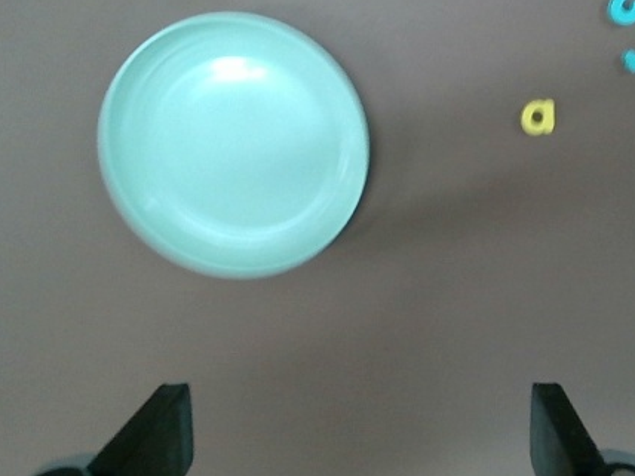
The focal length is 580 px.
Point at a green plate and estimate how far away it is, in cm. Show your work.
Location: (235, 131)
Edges: (98, 145), (368, 145)
Size in pixels = 368 - 98 = 270 px
Real size ≈ 19.9 cm
Depth = focal length * real size / size in pixels = 580 * 19.9 / 270 = 42.7 cm
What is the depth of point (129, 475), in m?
0.116
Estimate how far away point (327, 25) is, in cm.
43.2
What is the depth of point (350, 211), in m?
0.445
